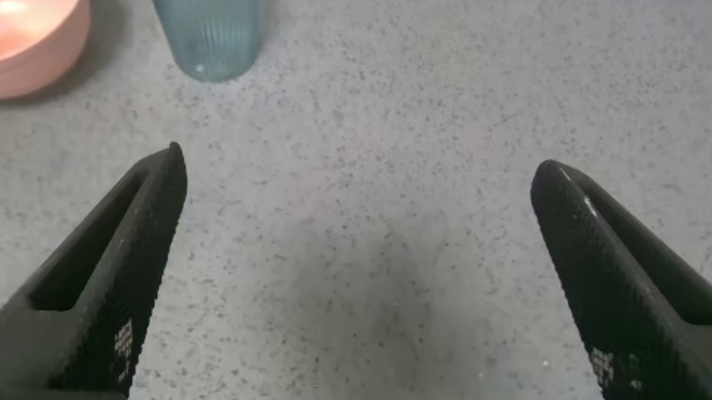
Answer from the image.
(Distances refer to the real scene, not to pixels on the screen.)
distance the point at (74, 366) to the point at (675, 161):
46.9 cm.
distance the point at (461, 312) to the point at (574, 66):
26.2 cm.
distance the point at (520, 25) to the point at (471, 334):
29.9 cm.
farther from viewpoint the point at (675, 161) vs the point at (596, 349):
The point at (675, 161).
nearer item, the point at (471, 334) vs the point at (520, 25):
The point at (471, 334).
